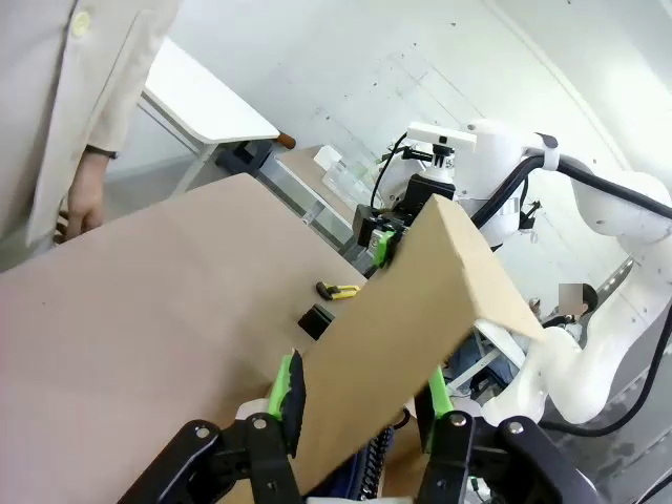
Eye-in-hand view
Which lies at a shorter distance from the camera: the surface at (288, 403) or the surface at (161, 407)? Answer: It looks like the surface at (288, 403) is nearer.
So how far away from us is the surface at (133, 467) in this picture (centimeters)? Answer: Around 22.7 cm.
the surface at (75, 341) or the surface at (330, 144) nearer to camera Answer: It's the surface at (75, 341).
